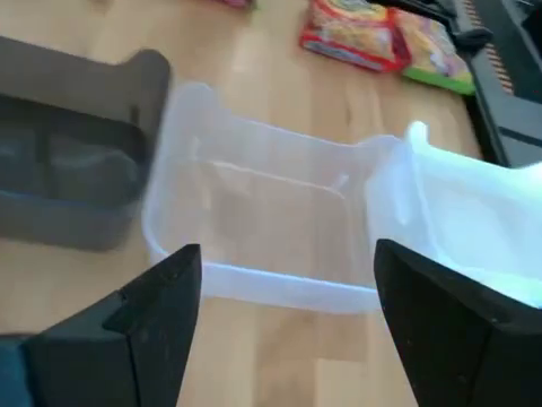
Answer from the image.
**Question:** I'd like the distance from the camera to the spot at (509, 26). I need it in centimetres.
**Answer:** The spot at (509, 26) sits 305.7 centimetres from the camera.

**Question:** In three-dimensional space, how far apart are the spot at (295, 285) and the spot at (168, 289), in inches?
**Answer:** The Euclidean distance from the spot at (295, 285) to the spot at (168, 289) measures 6.2 inches.

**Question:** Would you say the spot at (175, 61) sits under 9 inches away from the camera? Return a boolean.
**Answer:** false

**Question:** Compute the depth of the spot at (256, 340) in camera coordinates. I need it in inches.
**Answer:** The spot at (256, 340) sits 10.6 inches from the camera.

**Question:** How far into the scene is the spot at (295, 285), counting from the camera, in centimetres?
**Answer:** Along the camera's viewing axis, the spot at (295, 285) is 22.7 centimetres out.

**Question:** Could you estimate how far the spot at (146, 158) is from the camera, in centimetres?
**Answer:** Measured from the camera, the spot at (146, 158) is 30.2 centimetres away.

